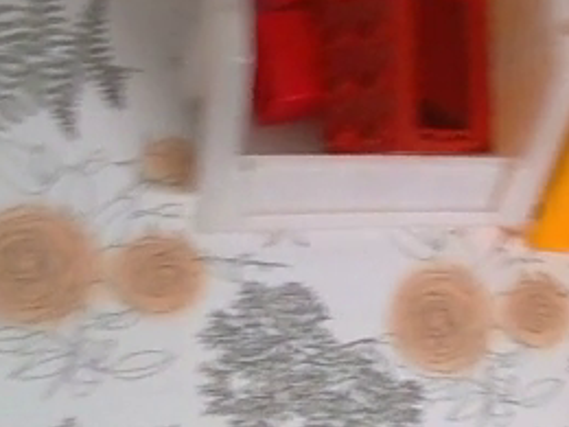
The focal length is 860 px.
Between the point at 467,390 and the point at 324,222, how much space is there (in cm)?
9.0

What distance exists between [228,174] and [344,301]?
0.077 m

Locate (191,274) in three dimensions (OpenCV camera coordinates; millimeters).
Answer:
(-32, 21, 303)

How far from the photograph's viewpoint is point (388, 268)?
1.051 ft

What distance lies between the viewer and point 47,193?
296 millimetres

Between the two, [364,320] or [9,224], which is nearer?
[9,224]

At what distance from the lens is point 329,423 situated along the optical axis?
0.304 m

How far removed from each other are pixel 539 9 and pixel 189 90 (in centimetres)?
12.7

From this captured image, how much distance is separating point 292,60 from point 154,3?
62 mm

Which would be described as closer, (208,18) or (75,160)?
(208,18)

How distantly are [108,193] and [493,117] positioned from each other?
138 mm

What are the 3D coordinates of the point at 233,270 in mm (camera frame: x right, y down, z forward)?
(-18, 20, 306)

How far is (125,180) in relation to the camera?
303 mm

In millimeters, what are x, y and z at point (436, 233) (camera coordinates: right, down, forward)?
(59, 8, 328)

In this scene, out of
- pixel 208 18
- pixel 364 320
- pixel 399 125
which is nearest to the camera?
pixel 208 18

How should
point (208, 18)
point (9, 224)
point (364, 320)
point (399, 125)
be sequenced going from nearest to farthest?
point (208, 18) < point (399, 125) < point (9, 224) < point (364, 320)

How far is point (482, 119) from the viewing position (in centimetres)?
29.9

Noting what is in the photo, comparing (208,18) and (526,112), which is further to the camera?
(526,112)

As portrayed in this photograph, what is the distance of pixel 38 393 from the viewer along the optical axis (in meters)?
0.284

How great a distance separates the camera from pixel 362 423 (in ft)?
1.007

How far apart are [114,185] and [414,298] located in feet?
0.384

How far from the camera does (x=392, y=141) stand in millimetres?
270

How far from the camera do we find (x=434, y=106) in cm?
31.3
